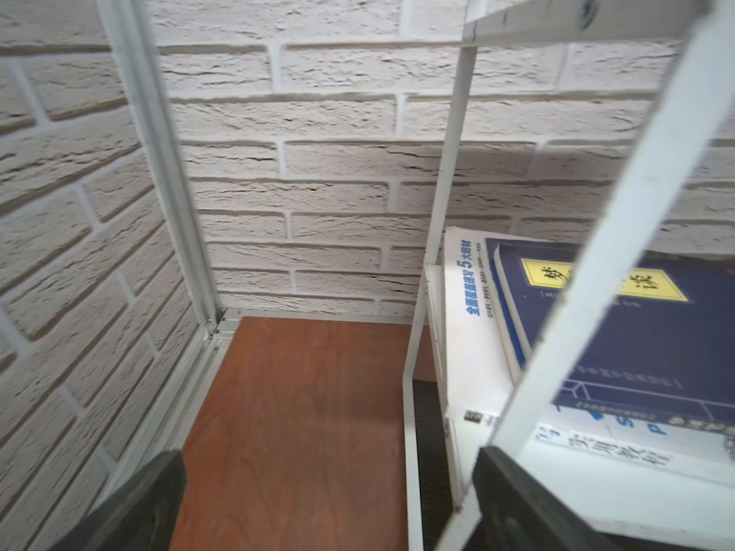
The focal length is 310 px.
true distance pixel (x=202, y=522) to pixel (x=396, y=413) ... 9.0 inches.
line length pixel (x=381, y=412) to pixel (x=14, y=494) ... 13.6 inches.
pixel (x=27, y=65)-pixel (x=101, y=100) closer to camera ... Pixel (x=27, y=65).
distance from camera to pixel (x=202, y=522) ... 10.6 inches.
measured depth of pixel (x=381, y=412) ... 14.9 inches.
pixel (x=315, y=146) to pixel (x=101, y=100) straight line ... 9.2 inches.
